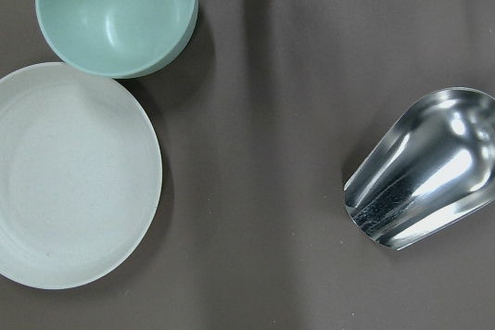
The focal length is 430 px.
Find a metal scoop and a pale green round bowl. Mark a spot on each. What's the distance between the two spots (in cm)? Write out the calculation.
Metal scoop: pixel (448, 158), depth ~ 34.4 cm
Pale green round bowl: pixel (118, 15), depth ~ 39.2 cm
Difference across the image ~ 31.4 cm
Depth difference = 39.2 - 34.4 = 4.8 cm
Total distance = sqrt(difference across the image**2 + depth difference**2) = sqrt(31.4**2 + 4.8**2) = 31.8 cm
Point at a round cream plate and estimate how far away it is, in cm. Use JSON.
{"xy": [81, 168], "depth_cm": 39.8}
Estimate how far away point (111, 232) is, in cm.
39.3
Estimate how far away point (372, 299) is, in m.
0.37
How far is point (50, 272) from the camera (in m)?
0.39
